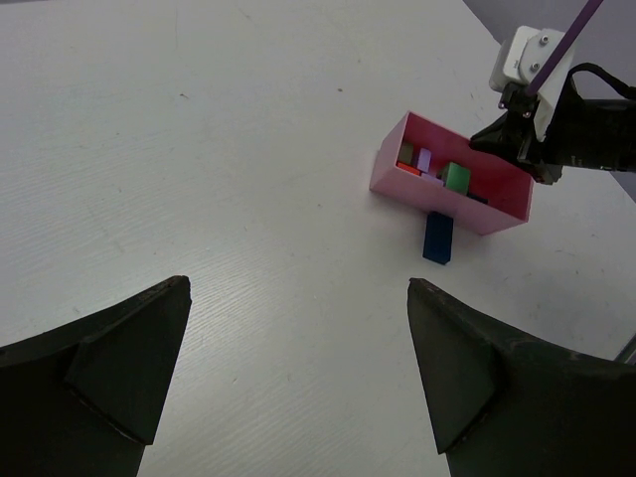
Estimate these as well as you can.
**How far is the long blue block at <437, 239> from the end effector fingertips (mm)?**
345 mm

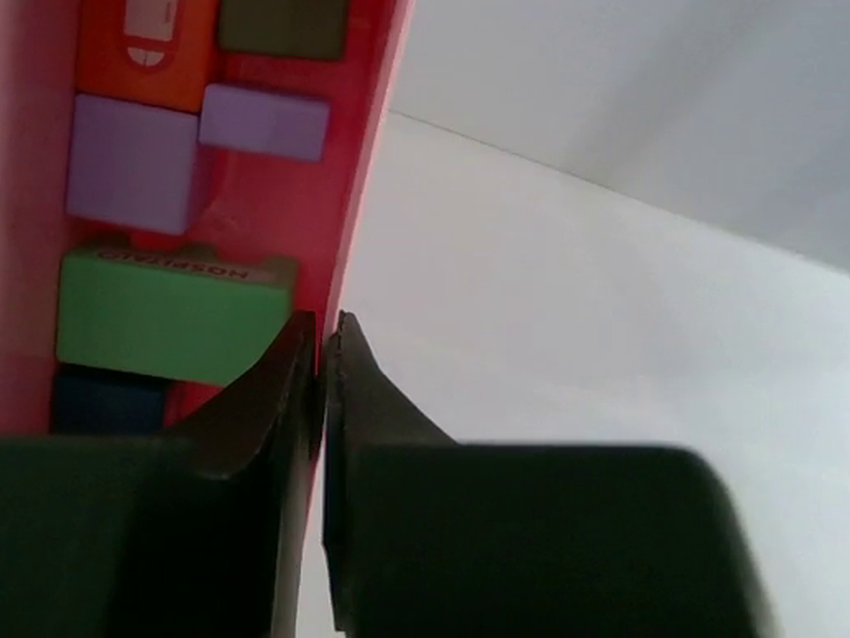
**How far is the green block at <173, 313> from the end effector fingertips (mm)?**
40 mm

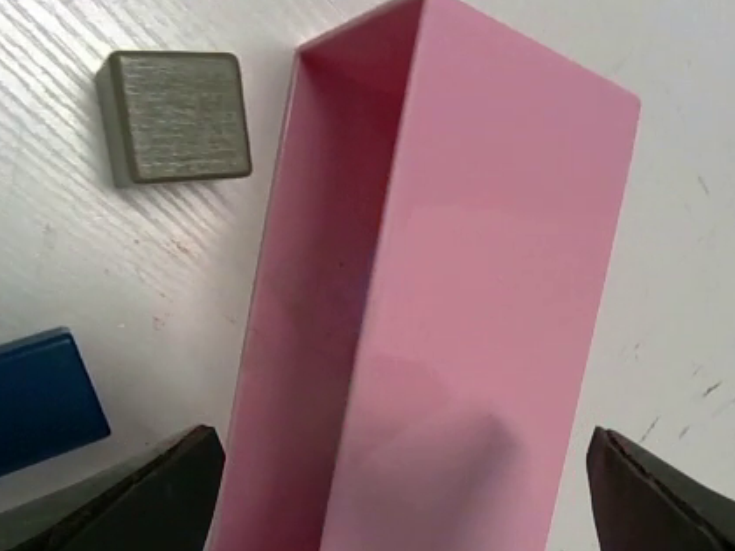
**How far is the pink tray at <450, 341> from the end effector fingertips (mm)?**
27 mm

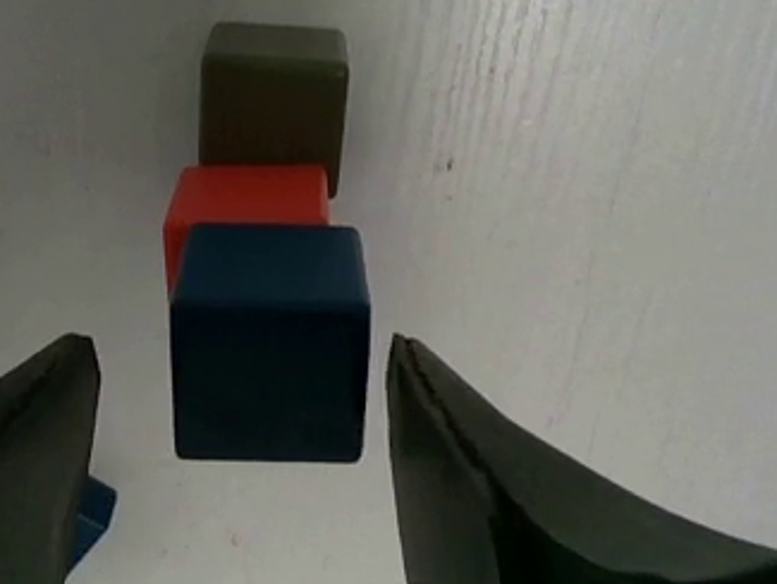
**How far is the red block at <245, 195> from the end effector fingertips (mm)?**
38 mm

